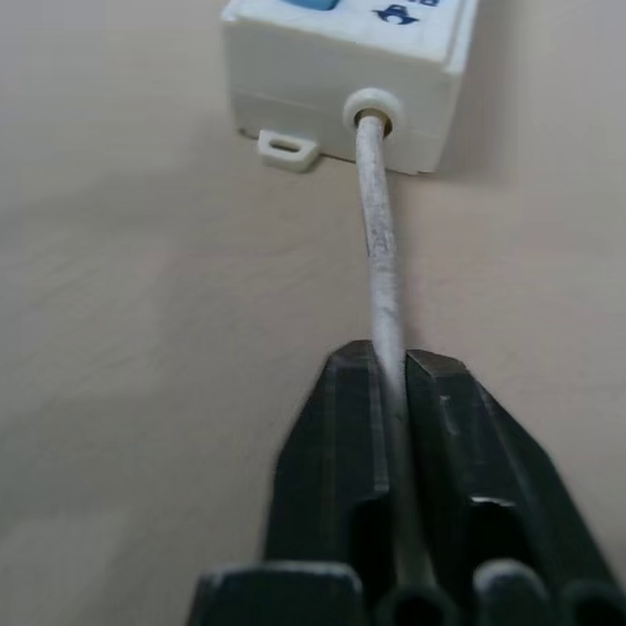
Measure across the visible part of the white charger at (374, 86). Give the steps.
Physical size ≈ 5.6 cm
Edge pixels: (230, 86), (459, 86)
Apparent size = 459 - 230 = 229 px
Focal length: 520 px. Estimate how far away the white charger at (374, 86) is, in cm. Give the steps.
Distance = focal length × physical size / apparent size = 520 × 5.6 / 229 = 12.7 cm
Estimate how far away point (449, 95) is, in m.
0.121
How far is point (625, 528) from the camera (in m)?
0.097
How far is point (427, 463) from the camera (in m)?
0.073
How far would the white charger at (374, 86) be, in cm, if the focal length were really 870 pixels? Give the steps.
Distance = focal length × physical size / apparent size = 870 × 5.6 / 229 = 21.3 cm
